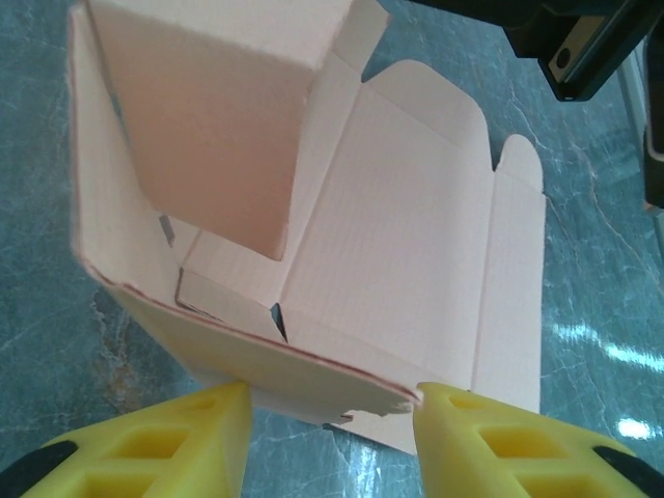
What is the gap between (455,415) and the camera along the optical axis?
73mm

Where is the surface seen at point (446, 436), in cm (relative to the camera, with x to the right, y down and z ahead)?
(2.1, 3.2, 7.0)

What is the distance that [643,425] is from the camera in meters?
0.247

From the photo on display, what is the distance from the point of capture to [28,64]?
15.1 centimetres

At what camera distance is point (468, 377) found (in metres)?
0.197

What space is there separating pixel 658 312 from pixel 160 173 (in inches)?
14.17

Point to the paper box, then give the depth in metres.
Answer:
[415,259], 0.207 metres

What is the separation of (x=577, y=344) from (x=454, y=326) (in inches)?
3.87

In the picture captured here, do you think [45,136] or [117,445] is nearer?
[117,445]

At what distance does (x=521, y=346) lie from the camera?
0.222 metres

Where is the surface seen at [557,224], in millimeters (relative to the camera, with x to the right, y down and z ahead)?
(159, -17, 280)

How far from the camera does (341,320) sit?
0.176 meters

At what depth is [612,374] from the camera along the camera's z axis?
0.251 metres

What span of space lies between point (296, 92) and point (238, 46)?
11 mm

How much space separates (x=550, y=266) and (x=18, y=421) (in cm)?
27.5

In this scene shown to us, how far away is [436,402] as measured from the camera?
0.079 meters

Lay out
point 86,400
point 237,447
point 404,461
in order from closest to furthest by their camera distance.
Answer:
point 237,447 < point 86,400 < point 404,461

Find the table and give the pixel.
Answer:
[606, 348]
